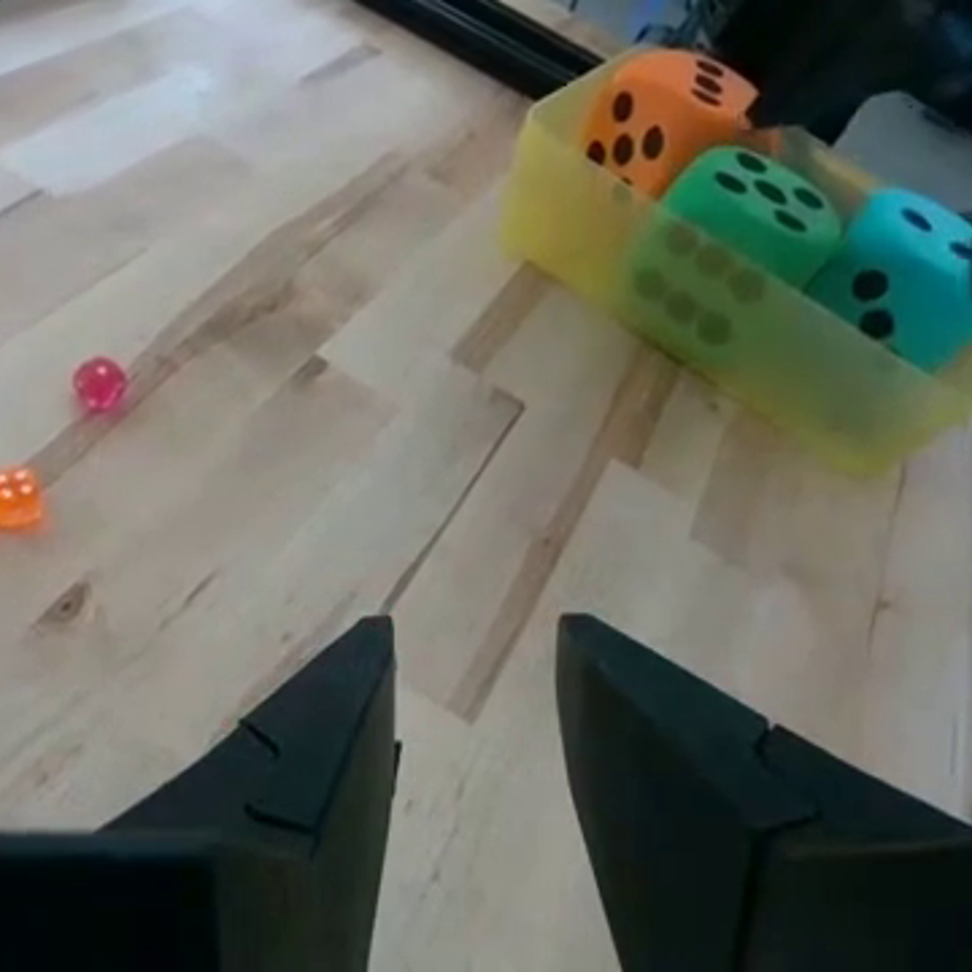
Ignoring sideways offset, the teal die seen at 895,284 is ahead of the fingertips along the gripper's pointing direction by 33.1 cm.
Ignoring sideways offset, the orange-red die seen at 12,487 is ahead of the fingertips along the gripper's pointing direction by 16.6 cm.
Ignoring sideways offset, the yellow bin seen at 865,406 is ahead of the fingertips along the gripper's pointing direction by 29.7 cm.
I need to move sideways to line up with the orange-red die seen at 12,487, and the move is 13.6 cm left.
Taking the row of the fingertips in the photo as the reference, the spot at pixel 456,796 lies below it.
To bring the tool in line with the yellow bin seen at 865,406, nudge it right.
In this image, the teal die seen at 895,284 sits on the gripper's right.
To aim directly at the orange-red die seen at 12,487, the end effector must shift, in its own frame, down.
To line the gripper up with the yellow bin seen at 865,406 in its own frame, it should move 20.3 cm right and 4.4 cm down.
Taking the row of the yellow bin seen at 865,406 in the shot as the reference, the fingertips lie below it.
